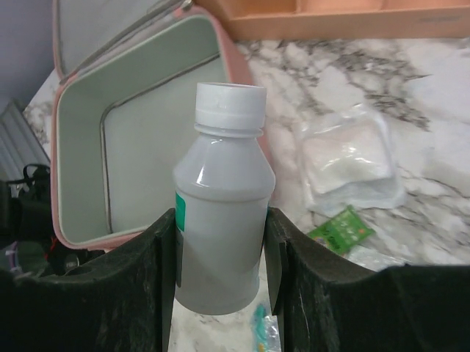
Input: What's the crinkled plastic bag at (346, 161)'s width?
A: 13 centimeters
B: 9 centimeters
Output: B
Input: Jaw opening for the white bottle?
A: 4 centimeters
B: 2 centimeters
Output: A
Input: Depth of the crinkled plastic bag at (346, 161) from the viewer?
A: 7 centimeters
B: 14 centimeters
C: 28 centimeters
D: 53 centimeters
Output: C
